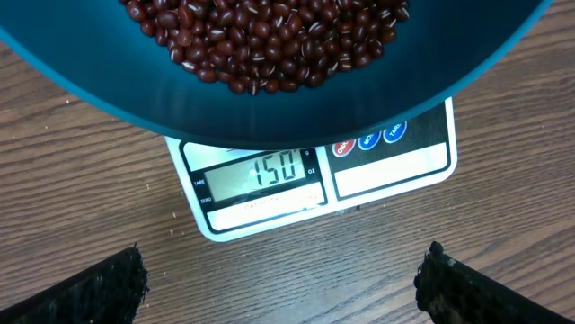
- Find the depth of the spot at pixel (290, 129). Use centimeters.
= 8.7
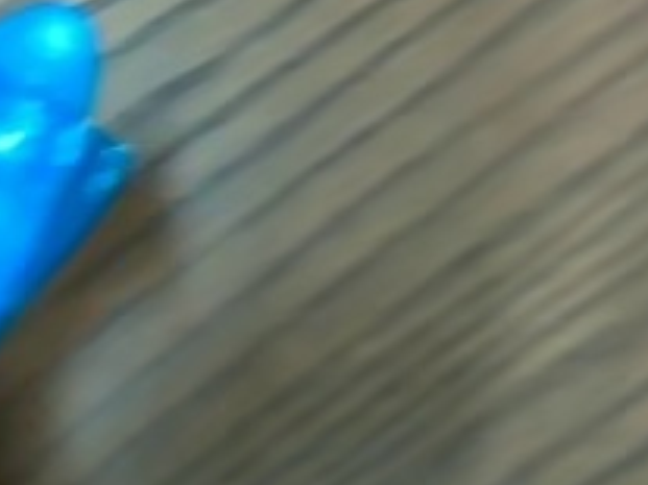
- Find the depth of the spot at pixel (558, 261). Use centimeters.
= 20.4
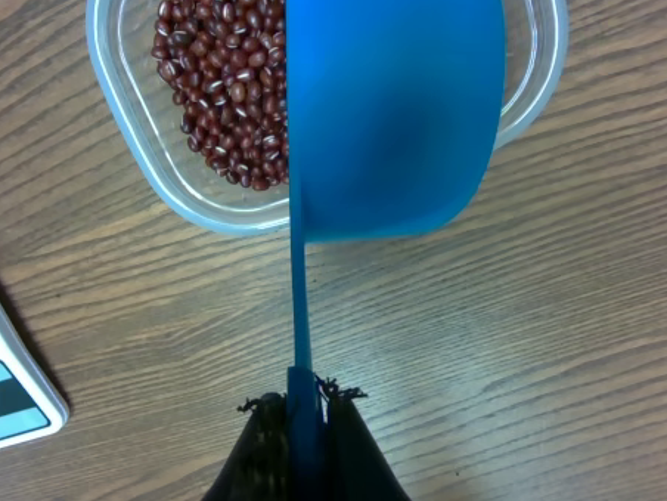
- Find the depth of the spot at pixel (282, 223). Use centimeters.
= 18.5
